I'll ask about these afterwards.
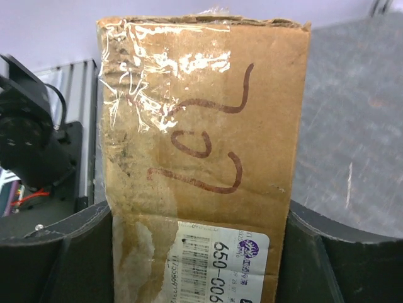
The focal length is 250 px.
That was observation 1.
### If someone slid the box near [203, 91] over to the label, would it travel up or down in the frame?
Down.

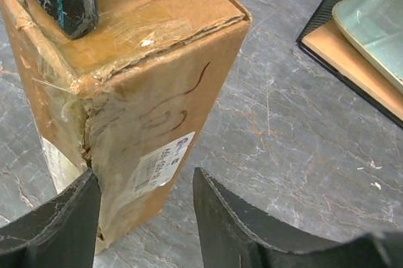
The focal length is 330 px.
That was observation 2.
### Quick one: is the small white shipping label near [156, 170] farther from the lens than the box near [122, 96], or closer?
Farther.

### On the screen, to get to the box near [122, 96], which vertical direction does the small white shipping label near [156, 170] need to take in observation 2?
Up.

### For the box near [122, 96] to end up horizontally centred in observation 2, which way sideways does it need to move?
Right.

